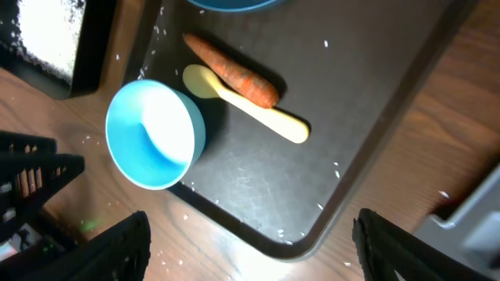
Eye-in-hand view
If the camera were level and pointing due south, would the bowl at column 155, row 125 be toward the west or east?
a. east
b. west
a. east

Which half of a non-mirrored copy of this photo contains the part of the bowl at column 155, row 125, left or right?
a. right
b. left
b. left

